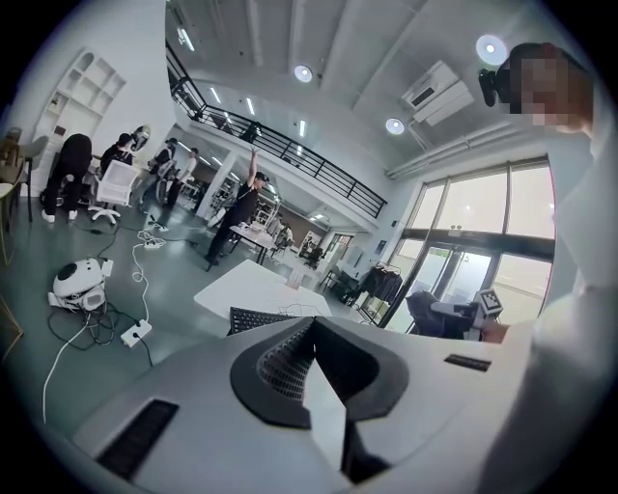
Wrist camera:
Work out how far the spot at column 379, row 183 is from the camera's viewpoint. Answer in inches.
197.0
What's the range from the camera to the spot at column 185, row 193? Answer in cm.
522.0
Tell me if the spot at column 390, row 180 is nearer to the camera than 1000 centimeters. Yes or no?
Yes
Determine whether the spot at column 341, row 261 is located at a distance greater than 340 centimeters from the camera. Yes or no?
Yes
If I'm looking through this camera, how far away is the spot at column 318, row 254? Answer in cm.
596.7
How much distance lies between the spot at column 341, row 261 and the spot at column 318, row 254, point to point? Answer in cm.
125.6
